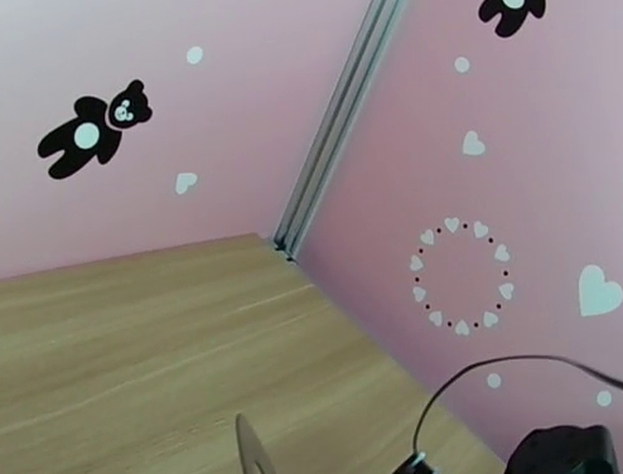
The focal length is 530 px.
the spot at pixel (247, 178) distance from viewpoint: 32 in
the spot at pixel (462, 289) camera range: 30 in
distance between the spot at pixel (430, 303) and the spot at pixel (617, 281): 12 in
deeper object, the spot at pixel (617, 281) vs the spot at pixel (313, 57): the spot at pixel (313, 57)
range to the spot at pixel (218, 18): 24 in
